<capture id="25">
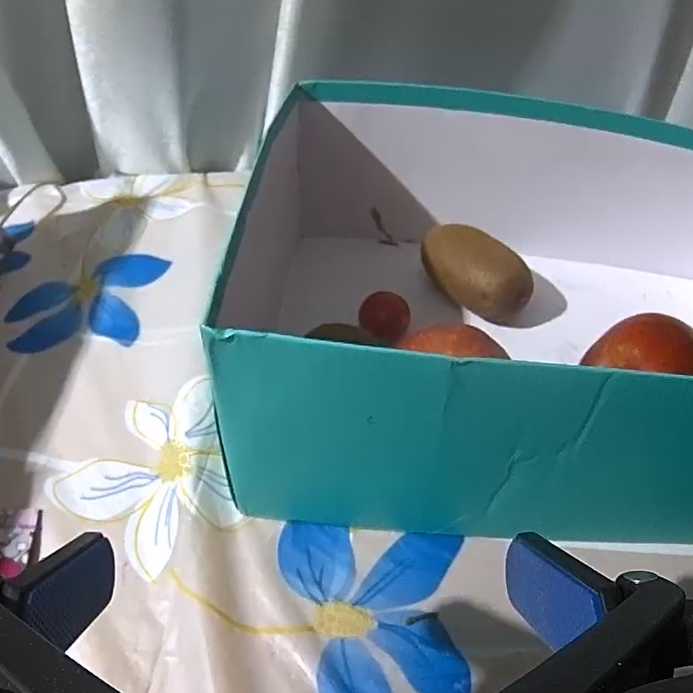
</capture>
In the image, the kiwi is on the right.
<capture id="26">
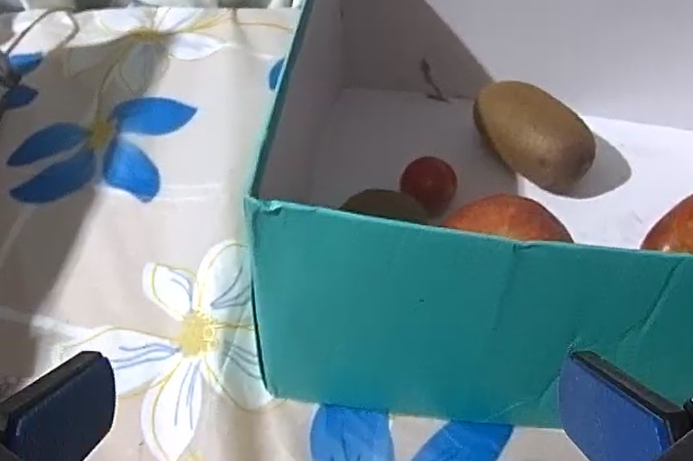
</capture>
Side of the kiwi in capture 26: right.
